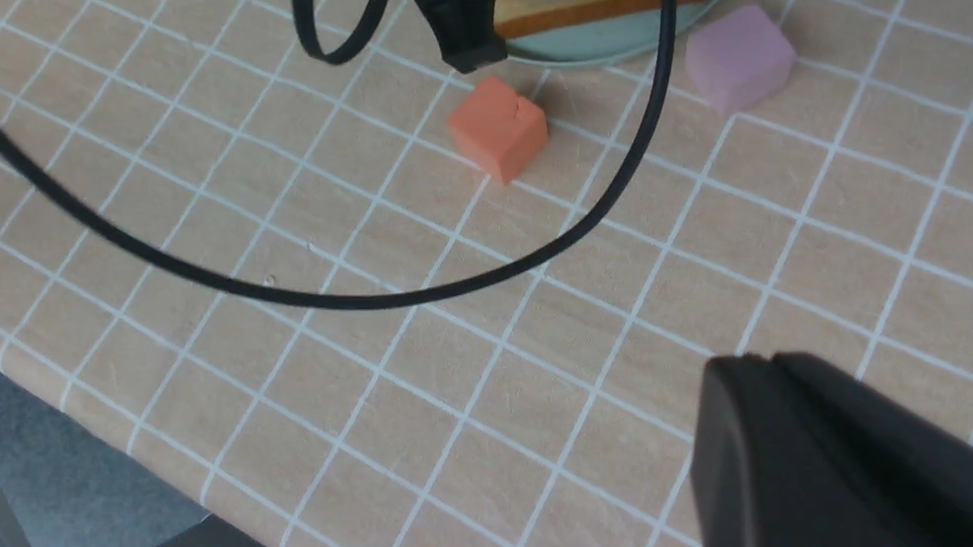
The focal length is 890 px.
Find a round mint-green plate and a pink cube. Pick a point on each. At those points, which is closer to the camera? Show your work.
Round mint-green plate: at (604, 41), depth ≈ 48.8 cm
Pink cube: at (739, 54), depth ≈ 43.2 cm
Comparison: 43.2 < 48.8
Answer: pink cube
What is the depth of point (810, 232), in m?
0.426
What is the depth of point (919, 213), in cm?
41.7
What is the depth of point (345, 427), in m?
0.446
